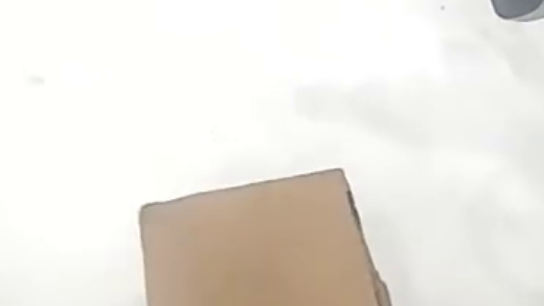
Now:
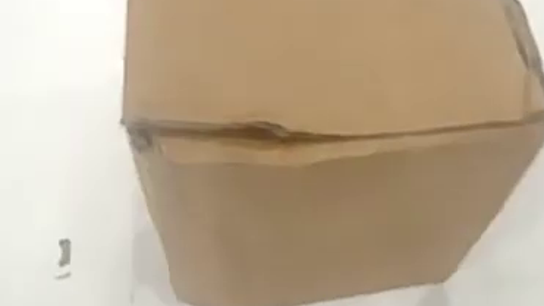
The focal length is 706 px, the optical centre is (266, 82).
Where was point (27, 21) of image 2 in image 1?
[53, 262]
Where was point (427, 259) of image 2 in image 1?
out of view
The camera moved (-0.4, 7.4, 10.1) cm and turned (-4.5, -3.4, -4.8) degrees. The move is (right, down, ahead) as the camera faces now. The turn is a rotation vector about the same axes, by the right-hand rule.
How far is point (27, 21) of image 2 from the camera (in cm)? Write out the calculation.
Match in image 1: (53, 262)
Lens distortion: small
Without the rotation = (53, 262) rotated by (4.5, 3.4, 4.8) degrees = (89, 186)
Disparity in y = 186 - 21 = 165 px
Pixels from centre = 186 - 82 = 104 px
Depth = (focal length * move down - pixels from centre * move ahead) / disparity = (706 * 7.4 - 104 * 10.1) / 165 = (5224.4 - 1050.4) / 165 = 4174 / 165 = 25.3 cm
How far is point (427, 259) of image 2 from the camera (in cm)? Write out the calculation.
Match in image 1: out of view, so can't triangulate
Depth by eye ≈ 17.5 cm
